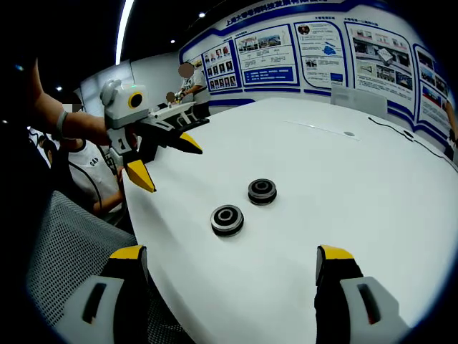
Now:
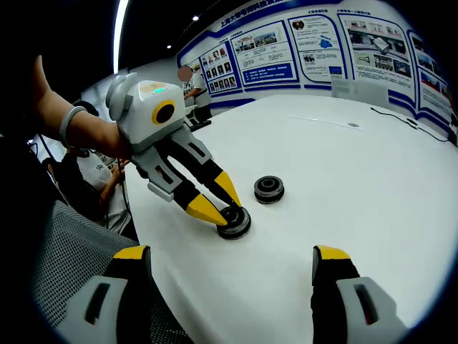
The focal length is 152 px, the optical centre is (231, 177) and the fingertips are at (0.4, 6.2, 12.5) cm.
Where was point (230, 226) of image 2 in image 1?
[223, 224]
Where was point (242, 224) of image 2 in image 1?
[236, 222]
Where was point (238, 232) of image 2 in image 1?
[231, 230]
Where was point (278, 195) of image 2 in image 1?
[270, 197]
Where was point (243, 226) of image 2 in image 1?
[236, 225]
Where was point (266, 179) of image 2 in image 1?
[260, 182]
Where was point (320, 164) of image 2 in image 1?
[313, 170]
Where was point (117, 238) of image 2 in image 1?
[114, 233]
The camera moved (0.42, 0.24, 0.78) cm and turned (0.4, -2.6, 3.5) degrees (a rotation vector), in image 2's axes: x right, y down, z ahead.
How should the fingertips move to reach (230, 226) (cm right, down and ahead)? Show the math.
Same point in image 1: (223, 224)
Lens distortion: small
With the camera's turn undone = (223, 224) rotated by (-0.4, 2.6, -3.5) degrees = (233, 225)
Disparity in x = 233 − 230 = 3 px, too small to triangulate
Depth by eye ≈ 16.6 cm
Right of the camera ≈ -0.2 cm
Down from the camera ≈ 5.6 cm
From the fingertips = (right, down, depth) − fingertips = (-0.2, 5.6, 16.6) − (0.4, 6.2, 12.5) = (-0.6, -0.6, 4.1) cm
Is that point where the fingertips would close? no
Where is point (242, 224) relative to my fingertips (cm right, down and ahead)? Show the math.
Same point in image 1: (236, 222)
Lens distortion: small
With the camera's turn undone = (236, 222) rotated by (-0.4, 2.6, -3.5) degrees = (246, 223)
Disparity in x = 246 − 242 = 4 px, too small to triangulate
Depth by eye ≈ 16.5 cm
Right of the camera ≈ 1.2 cm
Down from the camera ≈ 5.3 cm
From the fingertips = (right, down, depth) − fingertips = (1.2, 5.3, 16.5) − (0.4, 6.2, 12.5) = (0.8, -0.9, 4.0) cm
Is that point where the fingertips would close? no
